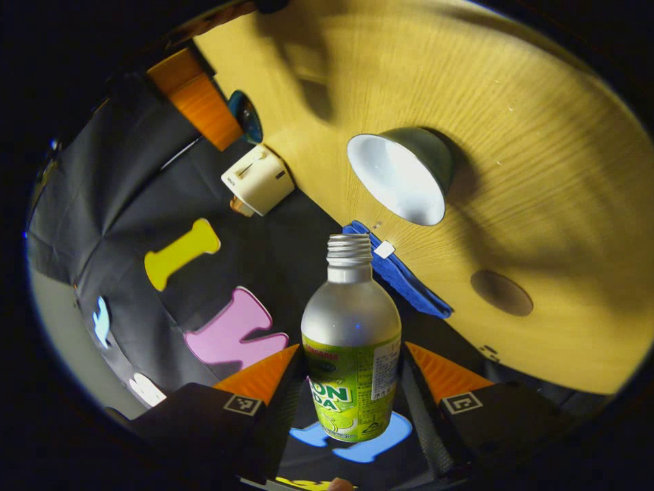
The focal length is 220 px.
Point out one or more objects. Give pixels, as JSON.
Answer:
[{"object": "water bottle", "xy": [351, 341]}, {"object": "teacup", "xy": [403, 177]}, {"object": "towel", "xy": [403, 275]}, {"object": "coaster", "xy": [501, 292]}]

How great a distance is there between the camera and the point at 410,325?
1.827 feet

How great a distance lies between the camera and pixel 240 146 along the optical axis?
0.604m

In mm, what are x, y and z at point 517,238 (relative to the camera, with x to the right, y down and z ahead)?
(165, -8, 137)

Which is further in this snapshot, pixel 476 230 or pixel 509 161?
pixel 476 230

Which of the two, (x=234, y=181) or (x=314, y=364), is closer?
(x=314, y=364)

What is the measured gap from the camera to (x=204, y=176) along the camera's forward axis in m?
0.578

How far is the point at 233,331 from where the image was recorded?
1.815ft

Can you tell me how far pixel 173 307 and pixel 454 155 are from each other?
2.756ft

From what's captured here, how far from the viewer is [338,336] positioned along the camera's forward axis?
3.88 inches

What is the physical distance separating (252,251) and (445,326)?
2.159ft

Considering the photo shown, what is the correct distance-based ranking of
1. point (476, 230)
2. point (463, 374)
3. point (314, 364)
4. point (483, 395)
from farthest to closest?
1. point (476, 230)
2. point (314, 364)
3. point (463, 374)
4. point (483, 395)

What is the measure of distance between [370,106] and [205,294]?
2.332ft

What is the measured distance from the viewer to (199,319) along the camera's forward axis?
0.588m

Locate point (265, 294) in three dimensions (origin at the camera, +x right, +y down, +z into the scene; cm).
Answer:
(-18.8, 16.4, 62.3)

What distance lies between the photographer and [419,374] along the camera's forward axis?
3.44 inches

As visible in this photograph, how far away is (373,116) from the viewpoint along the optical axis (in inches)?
6.38

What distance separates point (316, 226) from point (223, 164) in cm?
38.2
